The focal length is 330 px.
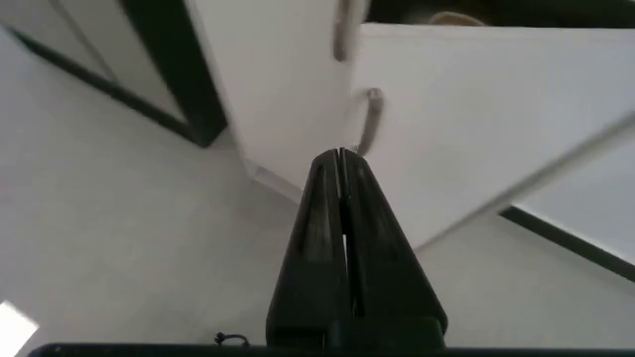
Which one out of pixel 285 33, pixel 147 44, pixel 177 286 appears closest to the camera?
pixel 285 33

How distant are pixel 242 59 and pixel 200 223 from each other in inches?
25.60

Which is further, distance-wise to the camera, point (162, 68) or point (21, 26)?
point (21, 26)

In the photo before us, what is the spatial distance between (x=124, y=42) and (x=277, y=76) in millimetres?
463

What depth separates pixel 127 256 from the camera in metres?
1.011

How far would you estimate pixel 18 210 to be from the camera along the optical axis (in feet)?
3.506

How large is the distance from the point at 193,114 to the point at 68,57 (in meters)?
0.560

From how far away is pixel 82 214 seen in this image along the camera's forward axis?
1061mm

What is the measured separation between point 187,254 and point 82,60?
722 mm

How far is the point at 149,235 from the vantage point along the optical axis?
3.391 feet

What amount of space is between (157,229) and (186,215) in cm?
9.9

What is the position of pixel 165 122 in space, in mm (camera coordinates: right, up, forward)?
(-525, 192, 1123)

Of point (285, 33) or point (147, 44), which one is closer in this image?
point (285, 33)

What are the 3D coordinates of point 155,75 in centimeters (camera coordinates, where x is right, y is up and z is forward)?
(-40.9, 25.9, 81.8)

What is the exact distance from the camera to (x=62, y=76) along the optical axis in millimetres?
1258

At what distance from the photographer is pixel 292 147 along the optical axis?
742 mm

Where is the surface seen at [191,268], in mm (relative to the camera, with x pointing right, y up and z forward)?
(-383, -279, 996)

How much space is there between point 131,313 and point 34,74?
1.031 metres

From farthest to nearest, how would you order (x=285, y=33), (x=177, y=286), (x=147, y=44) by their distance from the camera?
1. (x=177, y=286)
2. (x=147, y=44)
3. (x=285, y=33)

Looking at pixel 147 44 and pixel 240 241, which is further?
pixel 240 241

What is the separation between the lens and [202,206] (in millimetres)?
1064

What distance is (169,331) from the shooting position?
933 millimetres

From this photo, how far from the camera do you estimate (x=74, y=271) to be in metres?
0.997
